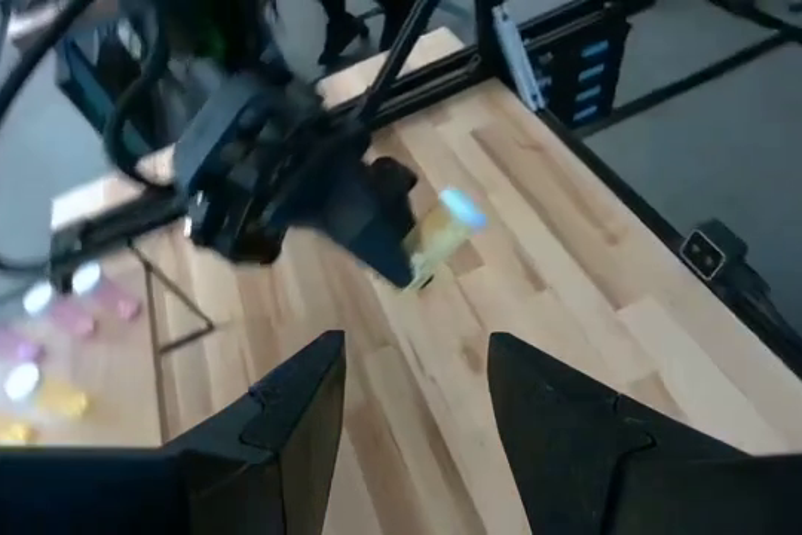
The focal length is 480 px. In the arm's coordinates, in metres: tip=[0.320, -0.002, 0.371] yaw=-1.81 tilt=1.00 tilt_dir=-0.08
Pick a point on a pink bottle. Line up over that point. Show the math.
Pink bottle: pixel (46, 305)
Where the gripper would land: below the image
Offset right in the image ≈ -0.355 m
Offset up in the image ≈ 0.172 m
Image right, in the arm's axes = (cos(yaw), sin(yaw)) = (cos(-1.81), sin(-1.81)) = (-0.237, -0.972)
Image up, in the arm's axes = (-sin(yaw), cos(yaw)) = (0.972, -0.237)
Move = offset right · image right + offset up · image up = -0.355 · (-0.237, -0.972) + 0.172 · (0.972, -0.237) = (0.251, 0.304) m
New position = tip + move = (0.320, -0.002) + (0.251, 0.304) = (0.571, 0.302) m
Distance to move = √(0.251² + 0.304²) = 0.394 m
Lined up before moving (within 0.02 m)? 0.394 ≥ 0.02, so no
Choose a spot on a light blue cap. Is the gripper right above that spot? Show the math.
Light blue cap: pixel (465, 213)
Where the gripper would land: below the image
Offset right in the image ≈ 0.013 m
Offset up in the image ≈ 0.113 m
Image right, in the arm's axes = (cos(yaw), sin(yaw)) = (cos(-1.81), sin(-1.81)) = (-0.237, -0.972)
Image up, in the arm's axes = (-sin(yaw), cos(yaw)) = (0.972, -0.237)
Move = offset right · image right + offset up · image up = 0.013 · (-0.237, -0.972) + 0.113 · (0.972, -0.237) = (0.107, -0.039) m
New position = tip + move = (0.320, -0.002) + (0.107, -0.039) = (0.427, -0.041) m
Distance to move = √(0.107² + (-0.039)²) = 0.114 m
Lined up (within 0.02 m)? 0.114 ≥ 0.02, so no
